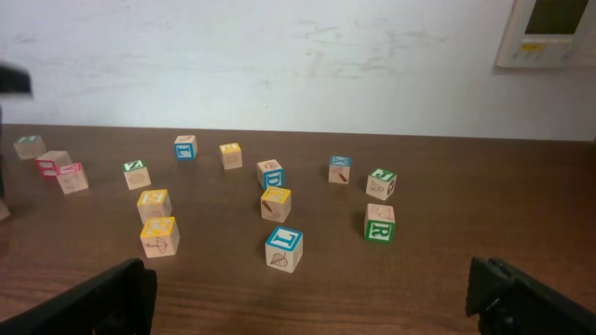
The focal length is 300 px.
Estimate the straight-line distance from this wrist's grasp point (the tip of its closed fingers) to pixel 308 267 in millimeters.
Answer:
235

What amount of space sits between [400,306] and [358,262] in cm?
6.1

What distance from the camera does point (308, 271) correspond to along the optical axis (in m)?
0.313

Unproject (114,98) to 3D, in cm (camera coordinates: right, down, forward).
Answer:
(-37.4, -14.1, 61.9)

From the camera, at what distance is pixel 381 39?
1.827 feet

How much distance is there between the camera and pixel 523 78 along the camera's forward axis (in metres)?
0.595

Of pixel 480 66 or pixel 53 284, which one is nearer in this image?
pixel 53 284

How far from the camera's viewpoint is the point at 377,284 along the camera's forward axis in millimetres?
300

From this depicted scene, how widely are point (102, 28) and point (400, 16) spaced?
546 millimetres

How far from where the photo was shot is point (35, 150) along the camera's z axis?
1.699 feet

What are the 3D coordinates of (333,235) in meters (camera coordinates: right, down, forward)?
(0.046, 0.083, 0.360)

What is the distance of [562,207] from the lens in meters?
0.414

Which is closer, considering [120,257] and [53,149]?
[120,257]

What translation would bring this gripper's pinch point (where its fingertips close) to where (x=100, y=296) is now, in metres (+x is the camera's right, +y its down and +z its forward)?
(-0.043, -0.006, -0.028)

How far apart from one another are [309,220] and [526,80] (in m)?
0.546

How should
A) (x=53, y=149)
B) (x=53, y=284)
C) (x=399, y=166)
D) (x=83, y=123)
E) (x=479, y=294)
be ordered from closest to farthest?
1. (x=479, y=294)
2. (x=53, y=284)
3. (x=399, y=166)
4. (x=53, y=149)
5. (x=83, y=123)

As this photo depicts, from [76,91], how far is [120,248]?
451 millimetres

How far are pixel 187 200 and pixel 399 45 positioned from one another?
462mm

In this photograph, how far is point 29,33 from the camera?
56.4 cm

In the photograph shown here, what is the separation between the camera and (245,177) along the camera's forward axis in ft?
1.555

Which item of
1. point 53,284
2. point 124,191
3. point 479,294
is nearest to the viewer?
point 479,294

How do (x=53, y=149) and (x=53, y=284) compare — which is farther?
(x=53, y=149)

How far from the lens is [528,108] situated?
2.043ft

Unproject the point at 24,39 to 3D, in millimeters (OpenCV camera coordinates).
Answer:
(-514, -241, 569)

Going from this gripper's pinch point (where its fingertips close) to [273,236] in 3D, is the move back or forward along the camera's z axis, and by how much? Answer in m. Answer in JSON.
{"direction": "forward", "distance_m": 0.218}

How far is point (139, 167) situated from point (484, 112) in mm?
662

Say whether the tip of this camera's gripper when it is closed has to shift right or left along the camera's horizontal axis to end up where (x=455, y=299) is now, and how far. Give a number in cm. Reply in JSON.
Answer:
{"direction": "right", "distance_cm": 15.3}
